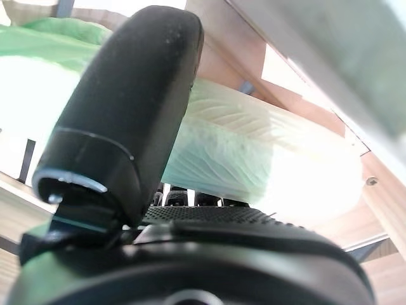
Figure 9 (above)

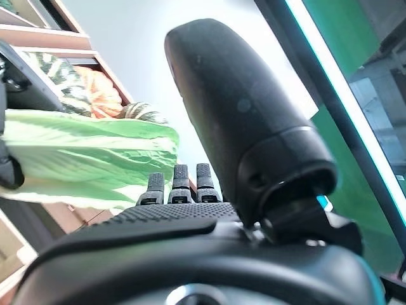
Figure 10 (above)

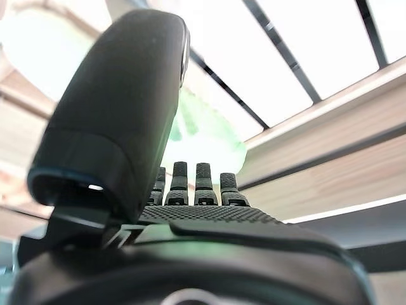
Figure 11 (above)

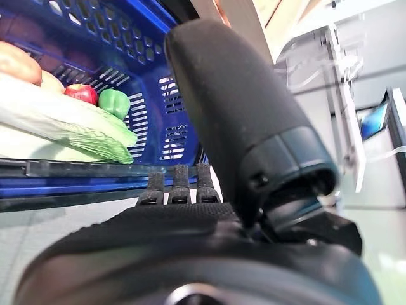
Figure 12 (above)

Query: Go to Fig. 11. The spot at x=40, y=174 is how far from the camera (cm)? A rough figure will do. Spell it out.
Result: Four centimetres
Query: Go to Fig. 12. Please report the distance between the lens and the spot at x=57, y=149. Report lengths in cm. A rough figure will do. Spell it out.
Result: Thirty-three centimetres
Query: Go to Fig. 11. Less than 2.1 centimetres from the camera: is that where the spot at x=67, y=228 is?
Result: No
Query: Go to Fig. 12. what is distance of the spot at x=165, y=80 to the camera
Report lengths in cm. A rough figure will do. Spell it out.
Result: Forty-two centimetres
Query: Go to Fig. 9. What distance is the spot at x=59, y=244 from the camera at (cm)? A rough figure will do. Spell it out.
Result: Five centimetres
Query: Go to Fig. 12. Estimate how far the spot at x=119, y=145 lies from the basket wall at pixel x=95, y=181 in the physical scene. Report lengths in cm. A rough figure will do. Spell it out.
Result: Twenty centimetres
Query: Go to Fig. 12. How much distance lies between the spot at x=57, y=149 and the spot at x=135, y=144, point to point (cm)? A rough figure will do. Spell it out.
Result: Fourteen centimetres
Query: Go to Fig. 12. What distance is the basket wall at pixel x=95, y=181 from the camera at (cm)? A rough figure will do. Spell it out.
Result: Seventeen centimetres
